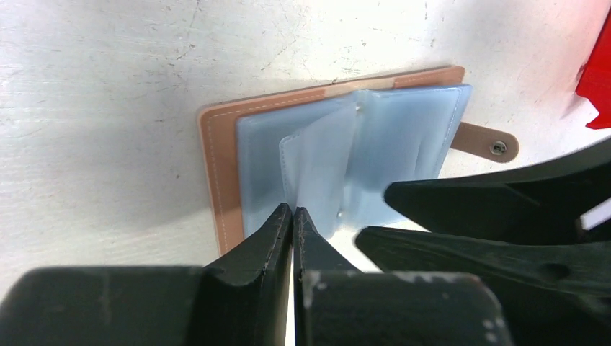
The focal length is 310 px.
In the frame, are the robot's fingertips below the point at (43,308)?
no
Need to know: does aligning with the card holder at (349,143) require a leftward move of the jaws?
no
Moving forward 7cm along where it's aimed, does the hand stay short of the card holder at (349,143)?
no
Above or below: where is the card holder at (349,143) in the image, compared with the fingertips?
above
